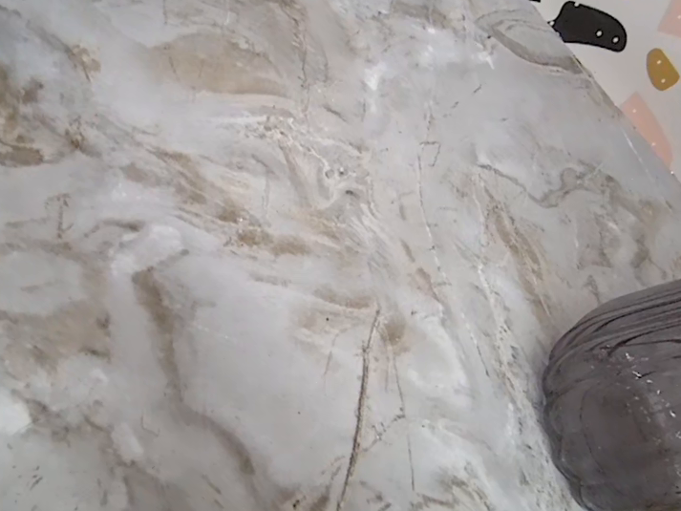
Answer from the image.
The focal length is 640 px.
Input: Measure the point at 120,50 to the point at 72,287, straight line. Measure in cm.
Output: 9.5 cm.
Input: Depth reading at the point at 550,78, in cm?
Output: 42.9 cm.
Input: Estimate the camera's range to the point at 148,188. Measure in cm.
Output: 21.4 cm.
Input: distance camera the point at 120,50
Measure in cm.
Output: 23.4 cm.
